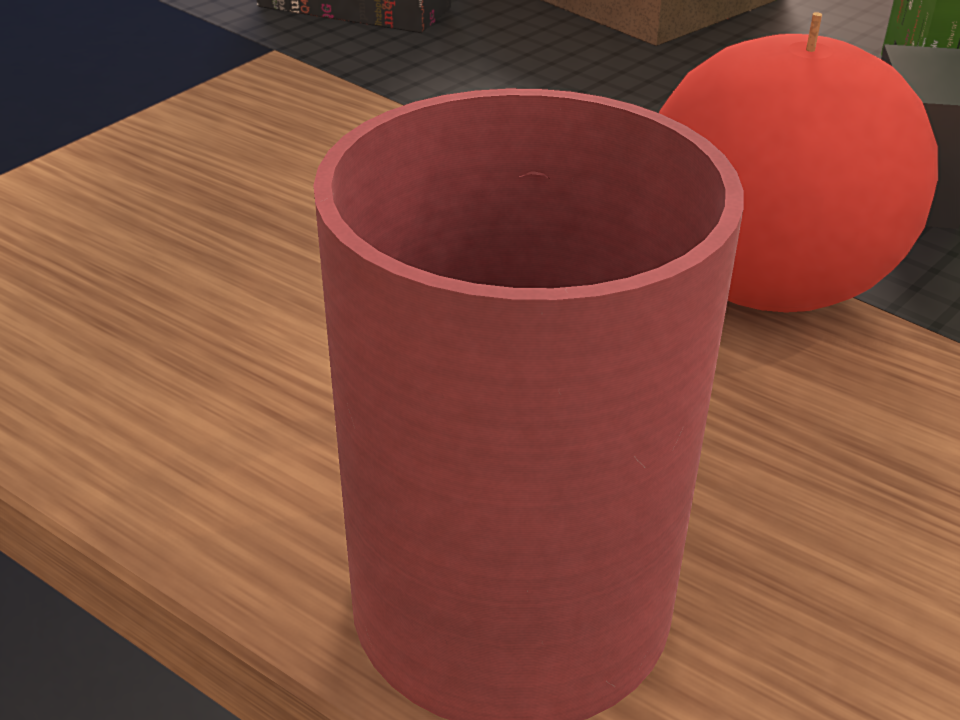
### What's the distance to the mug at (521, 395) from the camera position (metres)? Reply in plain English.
That's 0.176 m.

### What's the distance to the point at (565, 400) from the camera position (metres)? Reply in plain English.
That's 0.177 m.

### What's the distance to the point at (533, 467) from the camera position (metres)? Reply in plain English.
That's 0.185 m.

